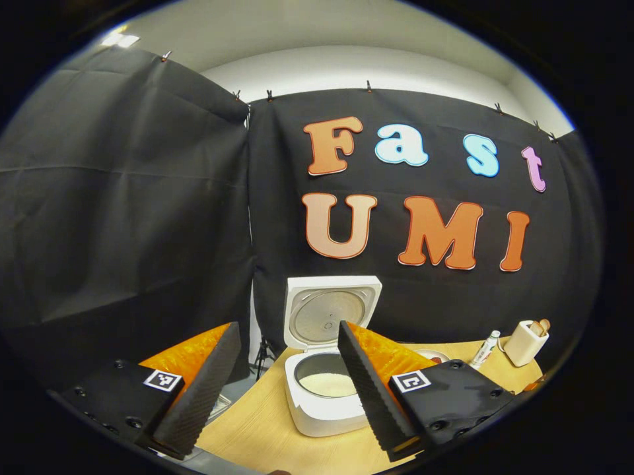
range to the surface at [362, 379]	0.085 meters
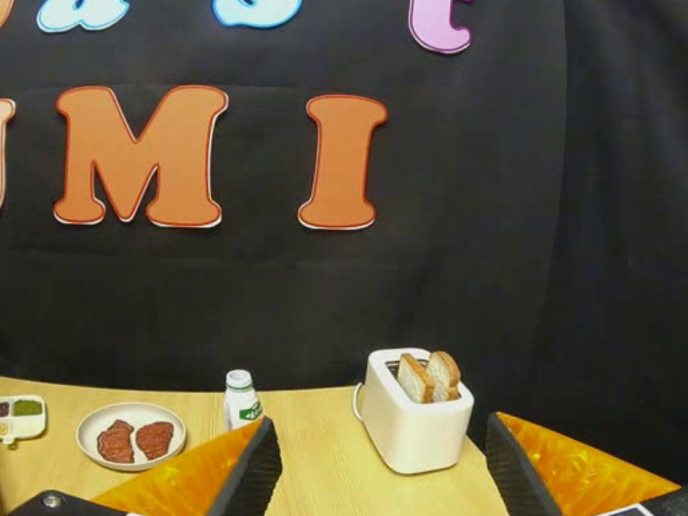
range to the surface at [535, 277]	1.022 meters
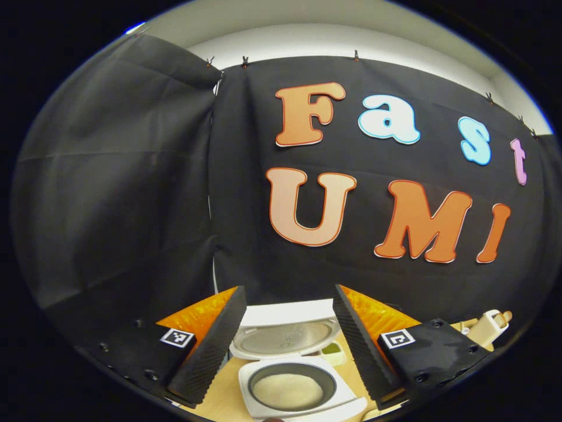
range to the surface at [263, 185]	0.730 meters
